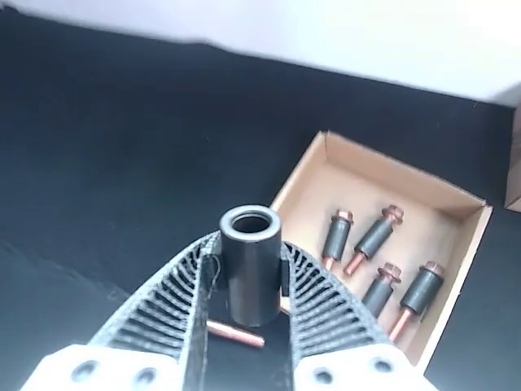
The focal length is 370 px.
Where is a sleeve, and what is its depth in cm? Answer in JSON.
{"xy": [251, 264], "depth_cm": 11.7}
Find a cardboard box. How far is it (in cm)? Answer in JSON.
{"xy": [468, 213], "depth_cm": 31.1}
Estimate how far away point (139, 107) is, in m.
0.42
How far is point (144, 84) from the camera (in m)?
0.44
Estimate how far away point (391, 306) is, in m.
0.30
